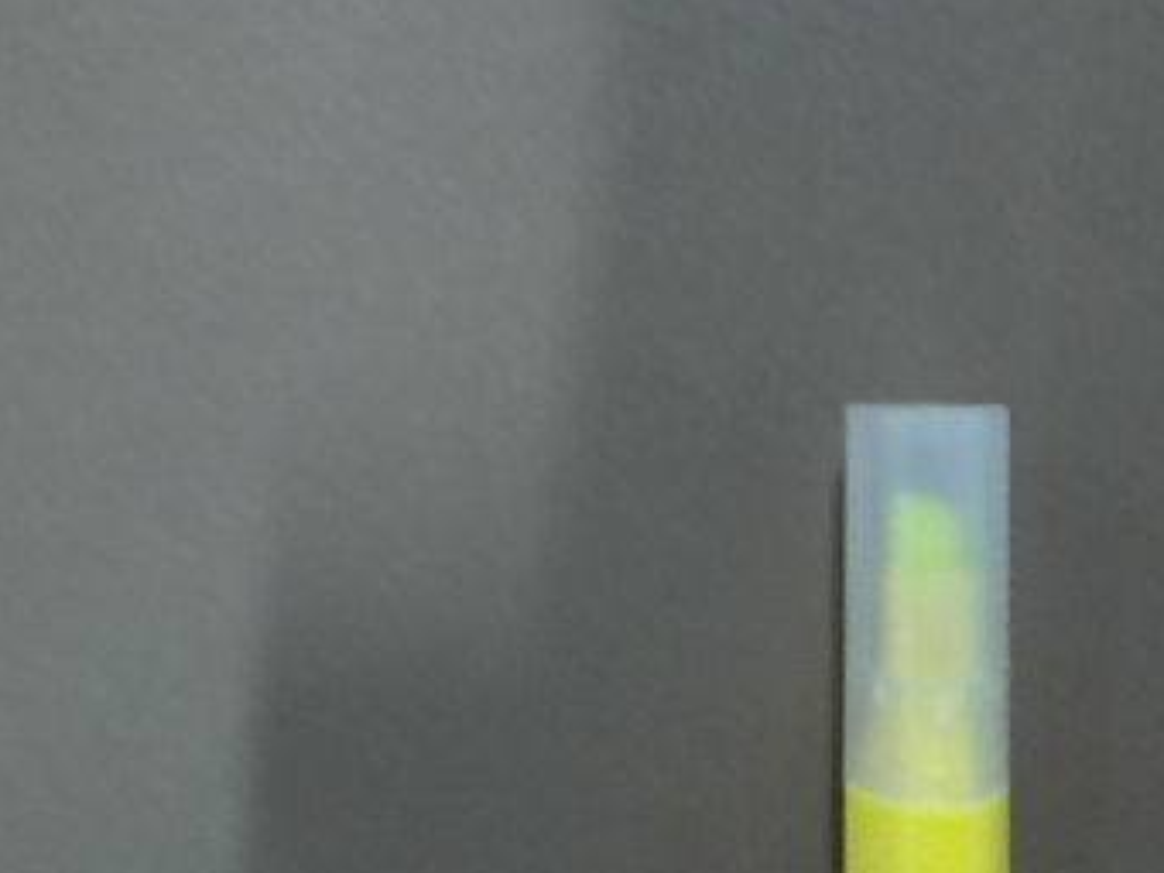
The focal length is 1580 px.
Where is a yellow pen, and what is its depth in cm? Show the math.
Pixel: (922, 463)
Edge pixels: (843, 732), (1004, 732)
Size in pixels = 1004 - 843 = 161 px
Actual size ≈ 1.6 cm
Distance from the camera = focal length · actual size / size in pixels = 1580 · 1.6 / 161 = 15.7 cm
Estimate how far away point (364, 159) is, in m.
0.187
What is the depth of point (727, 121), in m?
0.191
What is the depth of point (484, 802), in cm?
18.2
